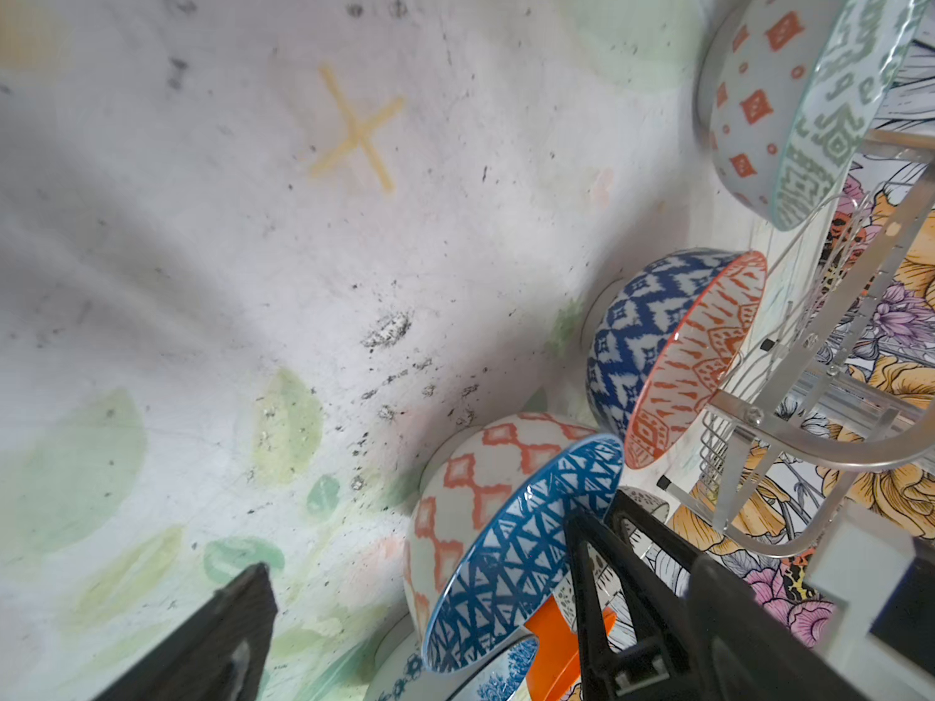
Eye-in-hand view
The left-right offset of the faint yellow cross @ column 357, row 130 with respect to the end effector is 3.1 cm left.
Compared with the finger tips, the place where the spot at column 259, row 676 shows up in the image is lower.
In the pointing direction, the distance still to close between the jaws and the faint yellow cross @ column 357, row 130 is 6.3 cm.
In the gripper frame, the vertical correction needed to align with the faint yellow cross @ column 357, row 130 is 8.6 cm up.
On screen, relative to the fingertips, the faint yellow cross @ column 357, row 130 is higher.
